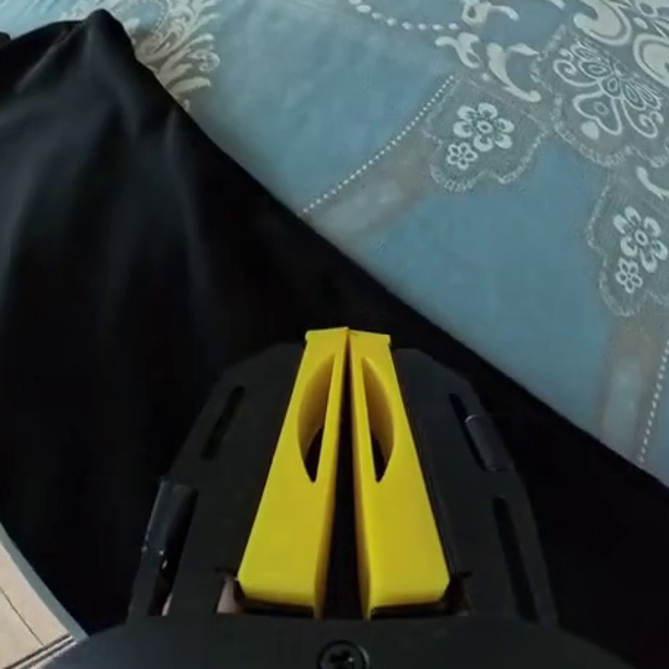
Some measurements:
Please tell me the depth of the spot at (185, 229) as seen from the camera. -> about 27.5 cm
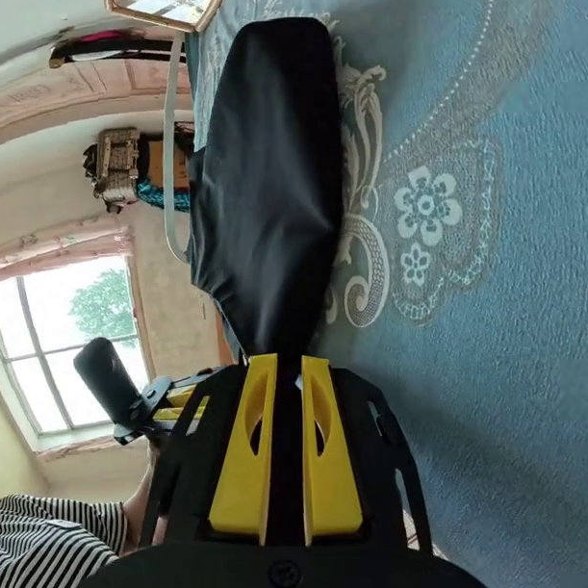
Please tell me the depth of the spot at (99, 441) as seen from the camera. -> about 328.0 cm
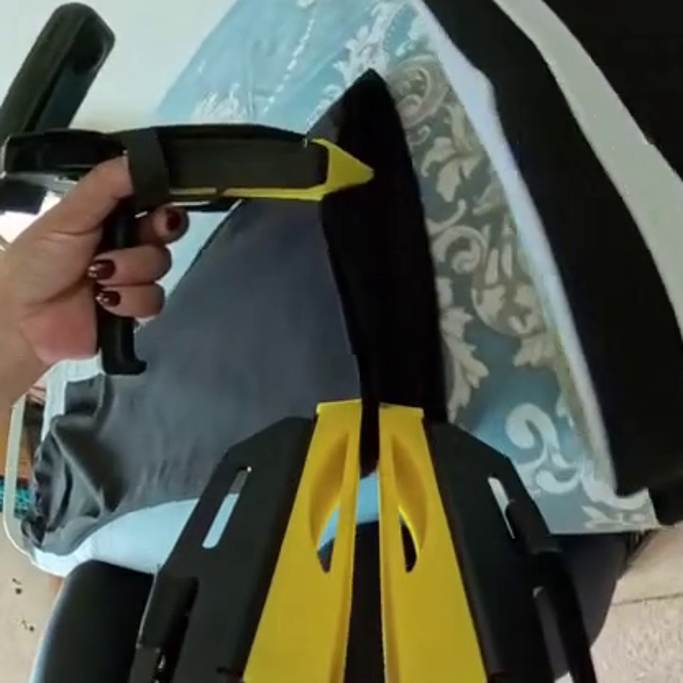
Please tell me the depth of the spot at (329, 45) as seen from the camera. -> about 54.9 cm
